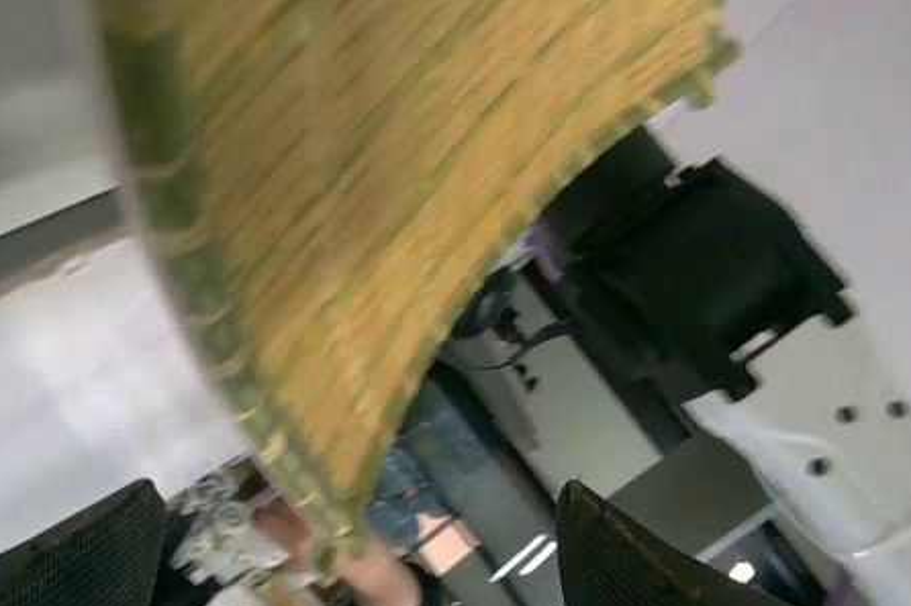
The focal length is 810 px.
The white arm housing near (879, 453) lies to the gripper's right.
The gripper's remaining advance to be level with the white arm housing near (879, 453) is 9 cm.
